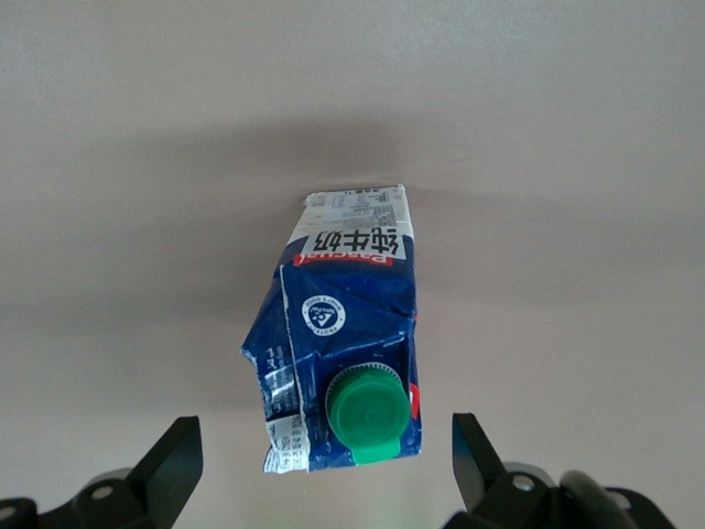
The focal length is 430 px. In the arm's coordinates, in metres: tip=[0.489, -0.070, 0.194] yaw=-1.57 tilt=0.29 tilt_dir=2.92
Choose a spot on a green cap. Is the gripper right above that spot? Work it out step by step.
Green cap: pixel (367, 414)
Going straight down, the gripper lands at: (327, 421)
Gap right in the picture ≈ 0.016 m
Gap up in the picture ≈ 0.006 m
Picture right, in the arm's axes = (cos(yaw), sin(yaw)) = (cos(-1.57), sin(-1.57)) = (0.001, -1.000)
Picture up, in the arm's axes = (-sin(yaw), cos(yaw)) = (1.000, 0.001)
Move = gap right × picture right + gap up × picture up = 0.016 × (0.001, -1.000) + 0.006 × (1.000, 0.001) = (0.006, -0.016) m
Target = tip + move = (0.489, -0.070) + (0.006, -0.016) = (0.495, -0.086) m
Length of the move = √(0.006² + (-0.016)²) = 0.017 m
Lined up (within 0.02 m)? 0.017 < 0.02, so yes
